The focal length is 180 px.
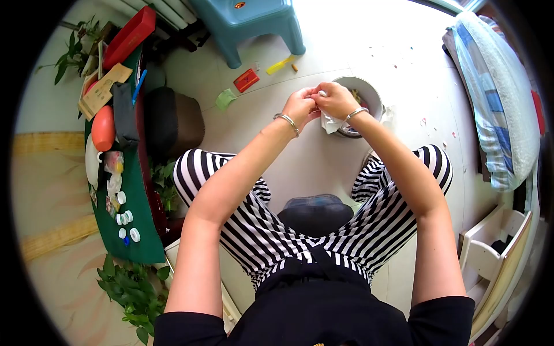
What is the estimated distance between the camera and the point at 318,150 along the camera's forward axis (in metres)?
0.706

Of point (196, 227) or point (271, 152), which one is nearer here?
point (196, 227)

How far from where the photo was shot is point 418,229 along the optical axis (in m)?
0.230

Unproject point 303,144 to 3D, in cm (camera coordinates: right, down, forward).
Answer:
(8.5, -13.2, 71.1)

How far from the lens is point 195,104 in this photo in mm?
706

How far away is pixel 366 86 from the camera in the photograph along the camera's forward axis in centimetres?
73.9

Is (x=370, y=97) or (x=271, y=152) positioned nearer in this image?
(x=271, y=152)

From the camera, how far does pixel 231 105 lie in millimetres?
722

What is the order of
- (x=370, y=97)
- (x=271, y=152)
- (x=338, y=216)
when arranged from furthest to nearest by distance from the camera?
(x=370, y=97), (x=338, y=216), (x=271, y=152)

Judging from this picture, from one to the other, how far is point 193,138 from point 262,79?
15.56 inches

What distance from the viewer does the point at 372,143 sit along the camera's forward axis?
0.282 metres

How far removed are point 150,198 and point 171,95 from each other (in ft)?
1.346

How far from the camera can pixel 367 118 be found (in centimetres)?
27.1

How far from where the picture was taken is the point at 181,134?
0.586 metres

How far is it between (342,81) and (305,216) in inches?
27.29

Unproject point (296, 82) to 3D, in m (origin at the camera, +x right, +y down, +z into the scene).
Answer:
(0.061, -0.404, 0.679)

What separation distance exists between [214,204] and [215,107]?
2.073 ft

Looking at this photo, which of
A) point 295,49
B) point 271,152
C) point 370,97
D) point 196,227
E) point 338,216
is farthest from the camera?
point 370,97

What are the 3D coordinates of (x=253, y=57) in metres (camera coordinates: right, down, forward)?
(-0.134, -0.562, 0.689)

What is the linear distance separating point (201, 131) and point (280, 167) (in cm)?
39.9

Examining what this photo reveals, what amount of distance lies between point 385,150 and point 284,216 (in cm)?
37.0

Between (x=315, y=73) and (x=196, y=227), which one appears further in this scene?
(x=315, y=73)

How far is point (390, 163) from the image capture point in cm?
26.7
